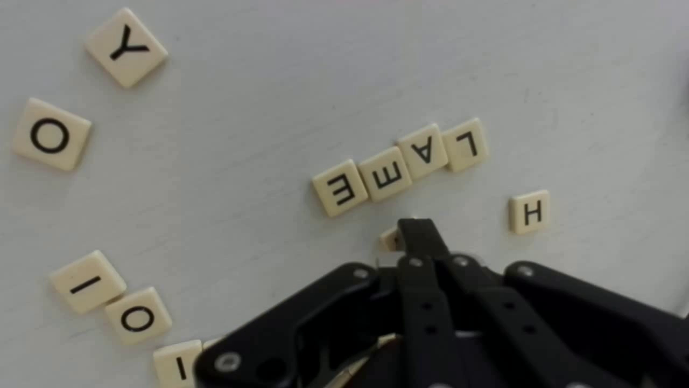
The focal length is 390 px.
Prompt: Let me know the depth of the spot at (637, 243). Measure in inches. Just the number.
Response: 8.6

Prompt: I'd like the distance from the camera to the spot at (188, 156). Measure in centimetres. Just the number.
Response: 14.6

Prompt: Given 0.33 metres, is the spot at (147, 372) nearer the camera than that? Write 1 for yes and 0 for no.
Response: 1

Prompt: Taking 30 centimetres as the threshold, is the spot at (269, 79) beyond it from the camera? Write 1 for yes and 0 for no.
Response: 0

